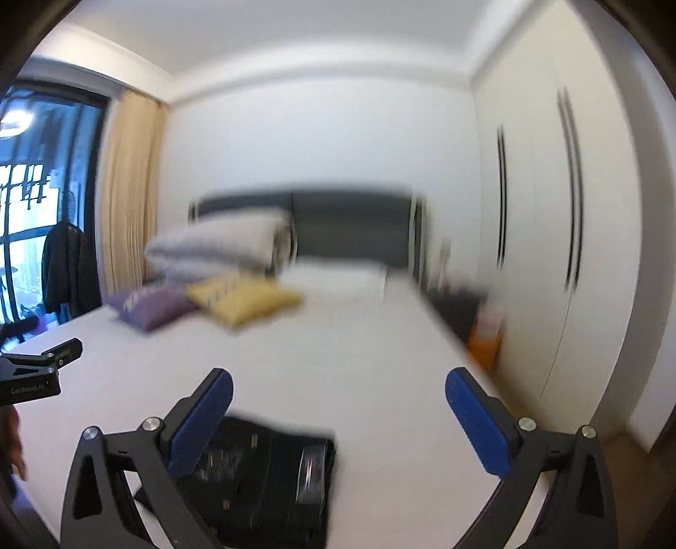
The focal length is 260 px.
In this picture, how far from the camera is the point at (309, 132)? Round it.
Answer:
Depth: 181 cm.
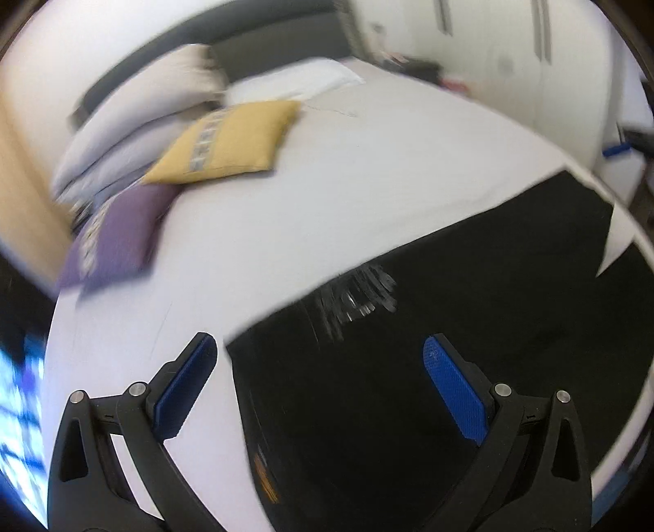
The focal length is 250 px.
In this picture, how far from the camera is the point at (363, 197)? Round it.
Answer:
Depth: 44 cm.
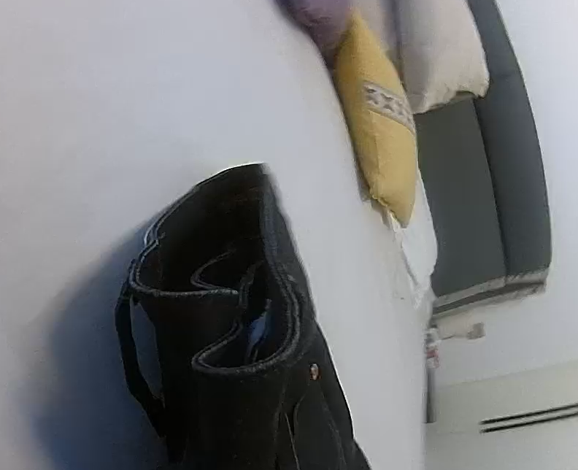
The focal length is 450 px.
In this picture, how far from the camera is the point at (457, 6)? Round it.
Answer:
Depth: 126 cm.
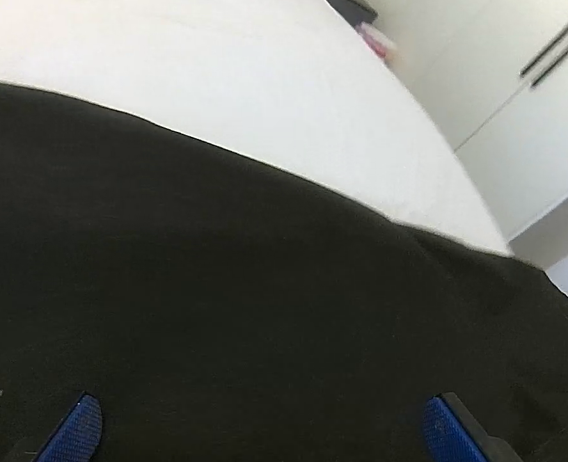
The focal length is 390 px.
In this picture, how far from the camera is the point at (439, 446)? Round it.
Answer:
Depth: 10 cm.
